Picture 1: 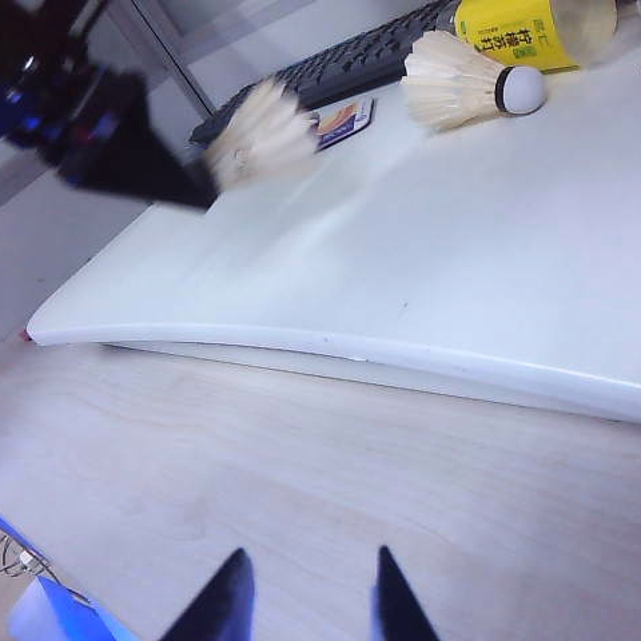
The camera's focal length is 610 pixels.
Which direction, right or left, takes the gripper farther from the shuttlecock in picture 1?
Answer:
Left.
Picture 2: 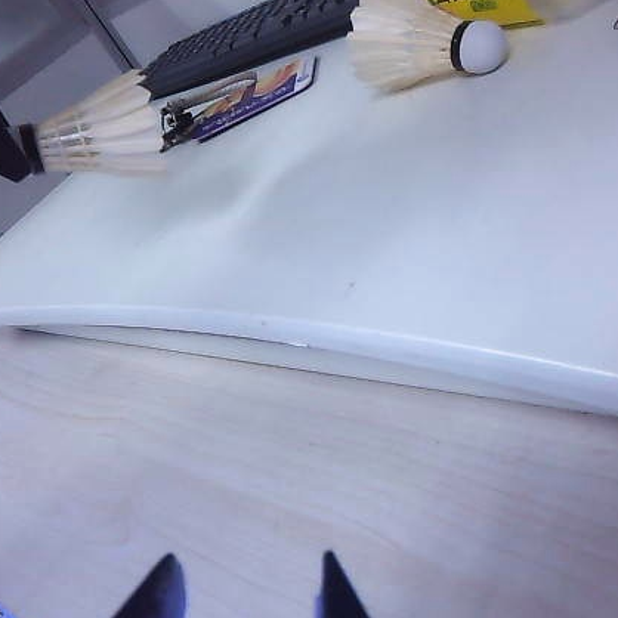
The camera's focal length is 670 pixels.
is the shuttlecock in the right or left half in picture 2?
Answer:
Right.
